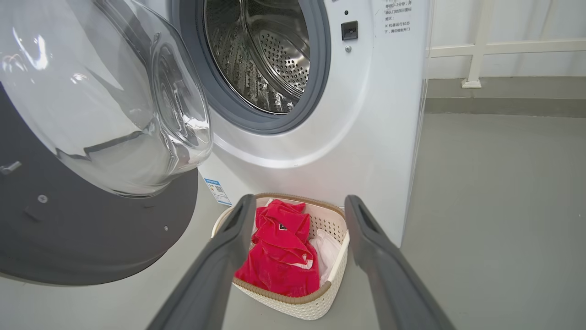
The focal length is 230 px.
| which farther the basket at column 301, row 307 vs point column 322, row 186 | point column 322, row 186 |
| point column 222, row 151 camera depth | 58.5 centimetres |
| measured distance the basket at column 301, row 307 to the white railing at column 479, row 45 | 120.6 centimetres |
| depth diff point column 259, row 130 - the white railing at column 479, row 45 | -38.6 centimetres |
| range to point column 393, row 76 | 29.7 centimetres |
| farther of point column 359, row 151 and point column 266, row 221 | point column 266, row 221 |
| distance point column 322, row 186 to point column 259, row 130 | 18.8 centimetres |
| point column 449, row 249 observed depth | 51.7 centimetres |
